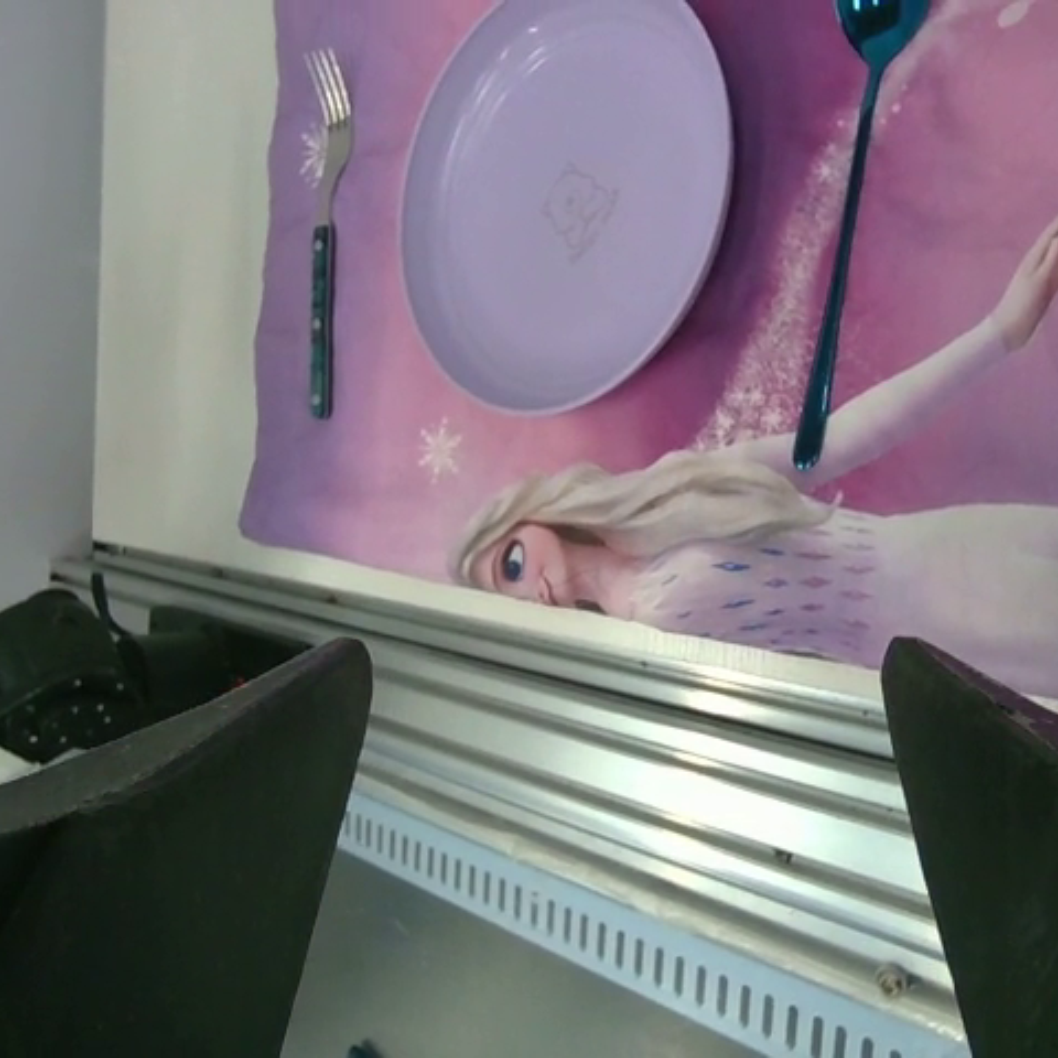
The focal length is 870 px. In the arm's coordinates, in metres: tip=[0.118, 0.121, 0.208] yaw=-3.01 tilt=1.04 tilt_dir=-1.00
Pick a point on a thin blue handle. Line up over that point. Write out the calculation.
Thin blue handle: at (810, 439)
Where the gripper would land: (953, 605)
Error right in the image ≈ -0.056 m
Error up in the image ≈ 0.065 m
Image right, in the arm's axes = (cos(yaw), sin(yaw)) = (cos(-3.01), sin(-3.01)) = (-0.991, -0.131)
Image up, in the arm's axes = (-sin(yaw), cos(yaw)) = (0.131, -0.991)
Move = error right · image right + error up · image up = -0.056 · (-0.991, -0.131) + 0.065 · (0.131, -0.991) = (0.064, -0.057) m
Target = tip + move = (0.118, 0.121) + (0.064, -0.057) = (0.182, 0.064) m
Length of the move = √(0.064² + (-0.057)²) = 0.086 m
Lined up already (within 0.02 m)? 0.086 ≥ 0.02, so no
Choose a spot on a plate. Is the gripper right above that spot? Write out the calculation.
Plate: at (565, 208)
Where the gripper would land: (953, 605)
Error right in the image ≈ -0.179 m
Error up in the image ≈ 0.185 m
Image right, in the arm's axes = (cos(yaw), sin(yaw)) = (cos(-3.01), sin(-3.01)) = (-0.991, -0.131)
Image up, in the arm's axes = (-sin(yaw), cos(yaw)) = (0.131, -0.991)
Move = error right · image right + error up · image up = -0.179 · (-0.991, -0.131) + 0.185 · (0.131, -0.991) = (0.202, -0.160) m
Target = tip + move = (0.118, 0.121) + (0.202, -0.160) = (0.320, -0.039) m
Length of the move = √(0.202² + (-0.160)²) = 0.258 m
Lined up (within 0.02 m)? 0.258 ≥ 0.02, so no
